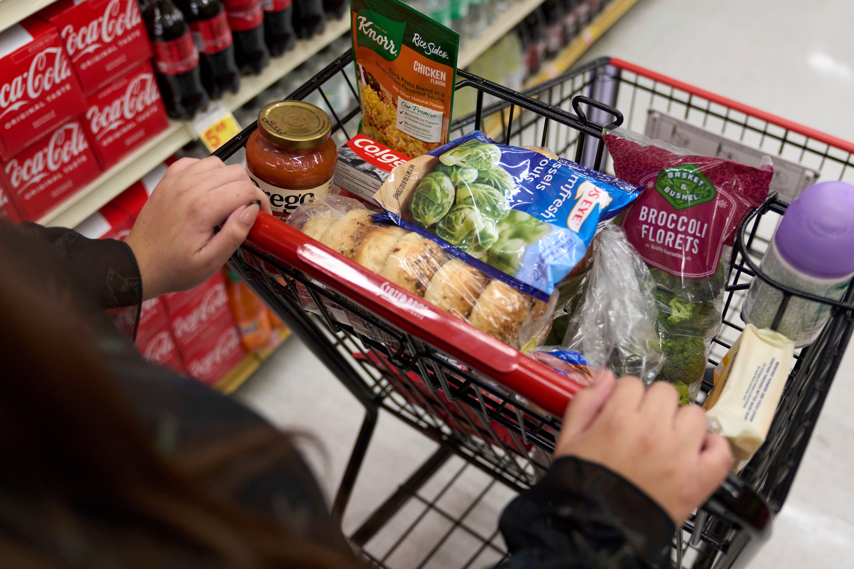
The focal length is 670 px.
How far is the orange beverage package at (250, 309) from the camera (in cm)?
184.9
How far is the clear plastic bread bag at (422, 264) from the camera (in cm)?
77.1
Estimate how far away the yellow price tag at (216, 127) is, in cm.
150.5
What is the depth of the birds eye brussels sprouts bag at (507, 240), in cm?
80.5
